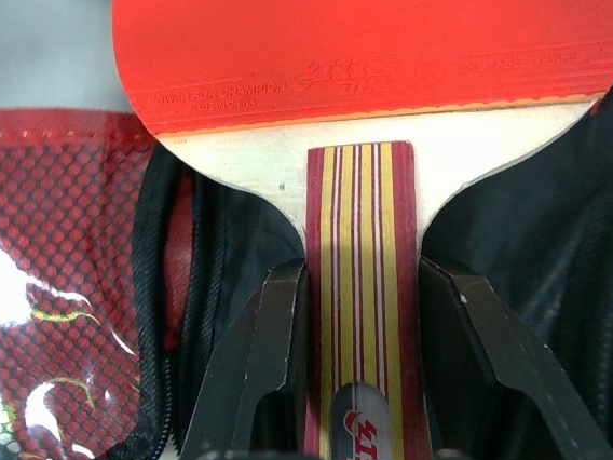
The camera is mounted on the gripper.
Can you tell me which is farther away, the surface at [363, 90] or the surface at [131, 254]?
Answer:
surface at [131, 254]
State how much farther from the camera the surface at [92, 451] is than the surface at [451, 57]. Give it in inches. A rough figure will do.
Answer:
1
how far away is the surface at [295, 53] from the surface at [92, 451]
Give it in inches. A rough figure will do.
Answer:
5
